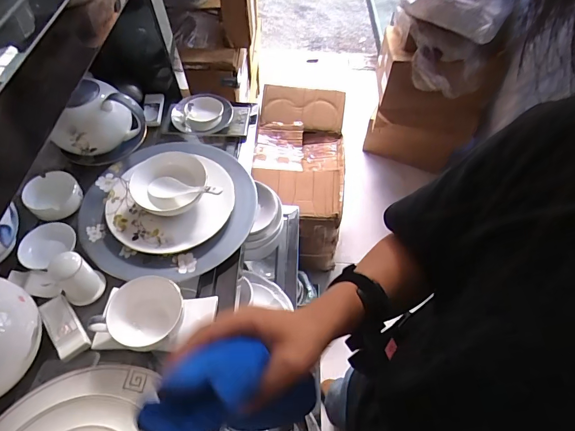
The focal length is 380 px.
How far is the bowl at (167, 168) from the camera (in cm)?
56.4
